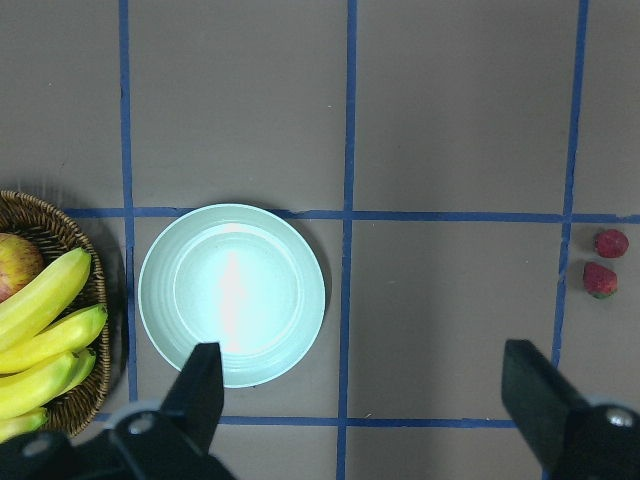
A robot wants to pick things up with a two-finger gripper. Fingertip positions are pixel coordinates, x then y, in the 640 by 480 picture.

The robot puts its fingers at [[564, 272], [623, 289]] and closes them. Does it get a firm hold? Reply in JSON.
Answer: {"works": true}

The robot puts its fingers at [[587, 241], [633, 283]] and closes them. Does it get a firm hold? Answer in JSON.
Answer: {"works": false, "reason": "slips"}

